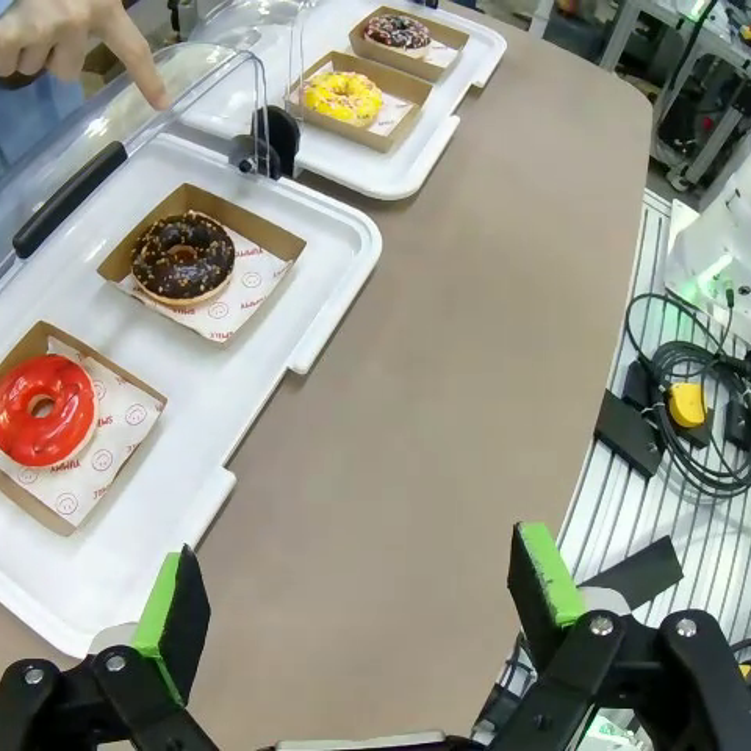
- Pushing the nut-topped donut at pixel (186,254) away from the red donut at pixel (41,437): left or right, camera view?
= right
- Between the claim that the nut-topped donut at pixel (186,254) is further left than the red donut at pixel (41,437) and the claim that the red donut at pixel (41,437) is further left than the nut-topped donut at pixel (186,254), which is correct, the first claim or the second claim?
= the second claim
